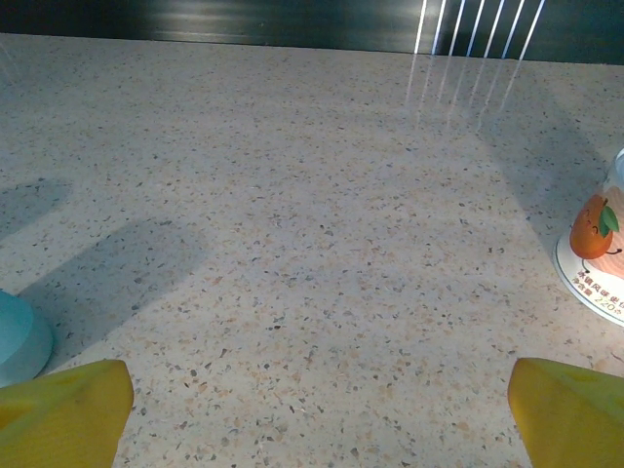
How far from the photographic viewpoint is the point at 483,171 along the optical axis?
0.895ft

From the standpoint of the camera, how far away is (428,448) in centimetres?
15.1

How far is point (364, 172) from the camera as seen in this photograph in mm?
272

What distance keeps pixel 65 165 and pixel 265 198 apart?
15.5 centimetres

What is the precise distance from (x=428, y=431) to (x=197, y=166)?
0.727 ft

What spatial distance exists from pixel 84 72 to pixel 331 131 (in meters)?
0.27

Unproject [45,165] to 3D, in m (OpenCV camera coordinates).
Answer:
(-0.197, -0.054, 0.278)

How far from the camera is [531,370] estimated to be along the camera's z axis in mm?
84

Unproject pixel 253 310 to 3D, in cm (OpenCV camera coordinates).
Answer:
(-3.0, 3.7, 19.4)

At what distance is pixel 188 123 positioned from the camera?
316 millimetres

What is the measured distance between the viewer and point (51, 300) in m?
0.20

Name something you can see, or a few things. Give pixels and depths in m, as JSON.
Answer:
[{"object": "light blue case", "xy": [19, 341], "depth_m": 0.158}, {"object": "orange-printed cup", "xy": [594, 255], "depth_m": 0.185}]

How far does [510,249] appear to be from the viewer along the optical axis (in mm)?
223

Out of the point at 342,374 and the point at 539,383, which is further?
the point at 342,374

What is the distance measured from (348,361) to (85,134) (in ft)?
0.91

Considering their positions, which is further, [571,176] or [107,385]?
[571,176]

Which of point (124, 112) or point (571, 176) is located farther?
point (124, 112)

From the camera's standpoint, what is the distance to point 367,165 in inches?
10.93
